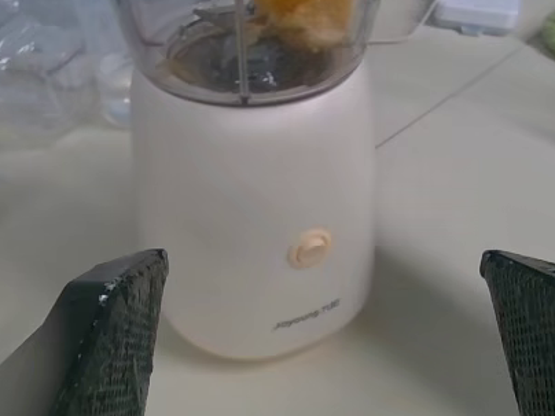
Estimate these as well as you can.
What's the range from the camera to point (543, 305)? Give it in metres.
About 0.080 metres.
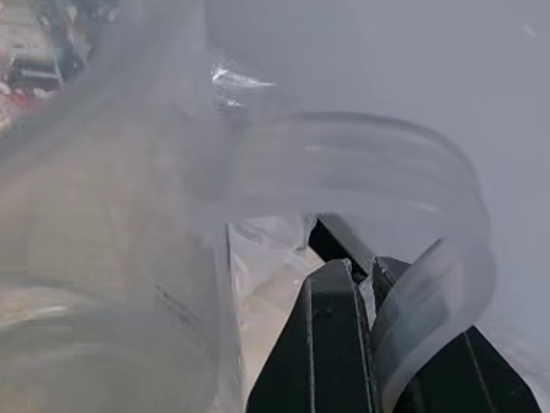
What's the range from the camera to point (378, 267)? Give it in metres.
About 0.083 metres.
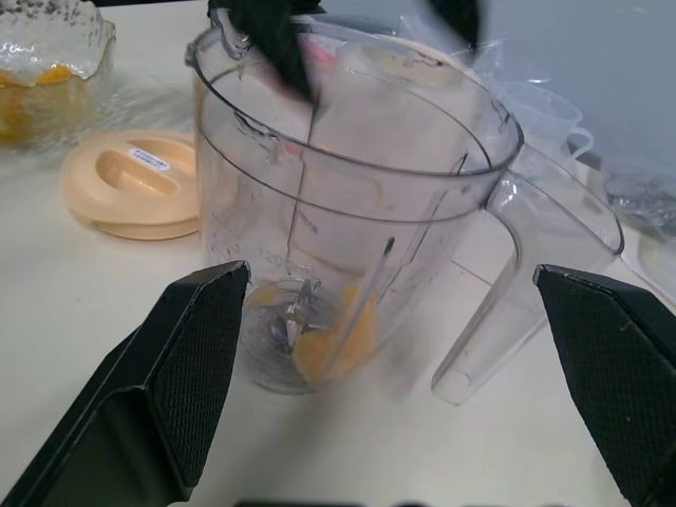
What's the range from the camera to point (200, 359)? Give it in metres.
About 0.071 metres.
